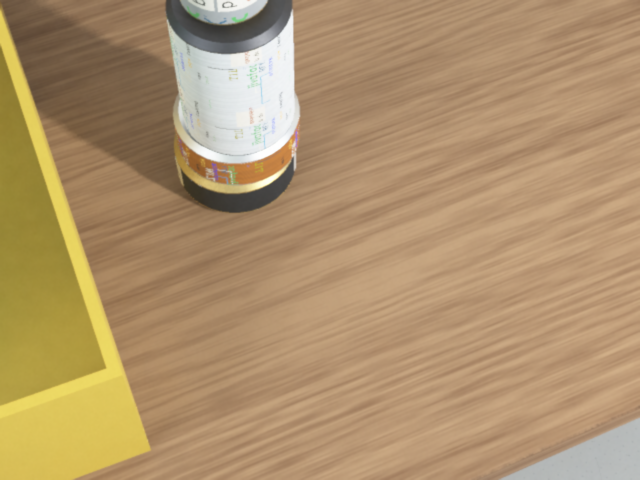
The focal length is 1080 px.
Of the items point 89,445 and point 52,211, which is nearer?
point 89,445

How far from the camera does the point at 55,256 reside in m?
0.740

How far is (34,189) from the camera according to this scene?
2.516 feet

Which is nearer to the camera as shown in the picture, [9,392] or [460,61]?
[9,392]

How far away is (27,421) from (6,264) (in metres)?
0.191

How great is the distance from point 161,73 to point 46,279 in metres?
0.192

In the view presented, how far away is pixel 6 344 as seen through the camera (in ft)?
2.318

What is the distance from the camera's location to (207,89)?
64.2 cm

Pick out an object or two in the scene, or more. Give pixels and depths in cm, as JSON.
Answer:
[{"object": "can", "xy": [235, 77], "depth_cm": 62.8}]

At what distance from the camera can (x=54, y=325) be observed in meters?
0.714

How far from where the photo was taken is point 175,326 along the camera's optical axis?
0.718 metres

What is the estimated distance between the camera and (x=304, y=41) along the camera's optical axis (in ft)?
2.762

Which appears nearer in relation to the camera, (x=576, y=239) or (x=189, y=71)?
(x=189, y=71)

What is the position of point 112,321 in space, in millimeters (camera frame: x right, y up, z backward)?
(-138, -54, -719)

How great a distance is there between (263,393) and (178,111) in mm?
195

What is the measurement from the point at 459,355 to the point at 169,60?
1.058ft

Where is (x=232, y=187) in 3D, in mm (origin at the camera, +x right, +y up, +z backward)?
(-60, 36, -734)

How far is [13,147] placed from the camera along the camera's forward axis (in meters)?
0.785
